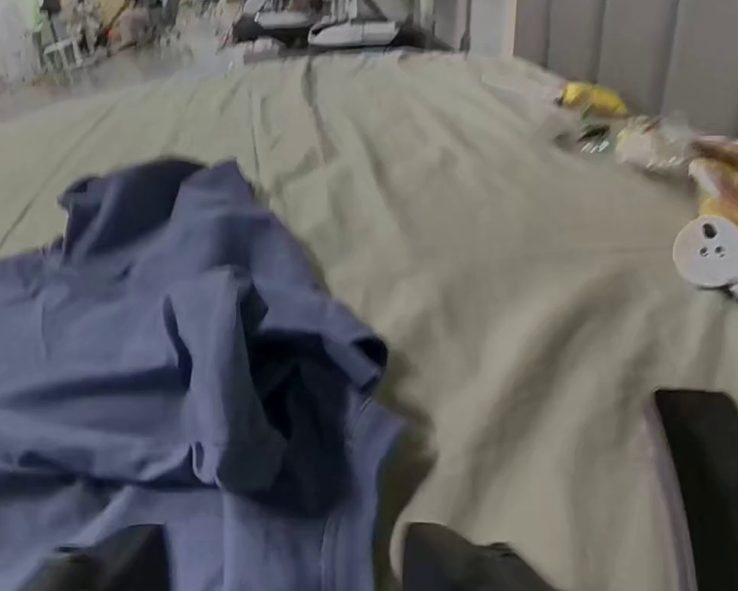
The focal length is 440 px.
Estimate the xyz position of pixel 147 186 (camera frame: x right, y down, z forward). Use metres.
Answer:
(-0.170, -0.090, 0.307)

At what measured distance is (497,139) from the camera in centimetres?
47.8

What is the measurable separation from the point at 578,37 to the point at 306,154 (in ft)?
2.109

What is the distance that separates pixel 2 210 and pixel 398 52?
84.2 centimetres

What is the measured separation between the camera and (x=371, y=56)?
0.859 m

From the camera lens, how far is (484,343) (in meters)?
0.241

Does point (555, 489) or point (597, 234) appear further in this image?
point (597, 234)

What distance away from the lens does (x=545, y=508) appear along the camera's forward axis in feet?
0.557

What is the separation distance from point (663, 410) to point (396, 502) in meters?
0.158

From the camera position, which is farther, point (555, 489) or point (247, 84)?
point (247, 84)

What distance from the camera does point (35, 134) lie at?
0.577 metres

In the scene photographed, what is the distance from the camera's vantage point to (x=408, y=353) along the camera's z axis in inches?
9.15

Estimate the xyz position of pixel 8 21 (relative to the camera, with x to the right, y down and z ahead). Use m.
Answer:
(-4.813, -4.196, 3.959)

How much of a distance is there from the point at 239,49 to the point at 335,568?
3.470m

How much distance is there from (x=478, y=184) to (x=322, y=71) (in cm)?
49.9

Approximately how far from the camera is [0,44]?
4.069m

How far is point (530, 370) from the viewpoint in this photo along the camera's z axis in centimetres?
22.7

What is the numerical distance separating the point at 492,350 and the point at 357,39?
2640 millimetres

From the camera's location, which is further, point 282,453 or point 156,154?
point 156,154

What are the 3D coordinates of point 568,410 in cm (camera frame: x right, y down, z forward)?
(10.6, 5.6, 20.9)

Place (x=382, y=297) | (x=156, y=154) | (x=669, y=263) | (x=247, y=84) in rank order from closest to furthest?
(x=382, y=297)
(x=669, y=263)
(x=156, y=154)
(x=247, y=84)

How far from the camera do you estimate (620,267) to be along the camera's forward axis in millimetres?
308

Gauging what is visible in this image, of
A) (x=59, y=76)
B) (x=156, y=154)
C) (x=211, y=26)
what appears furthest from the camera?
(x=211, y=26)
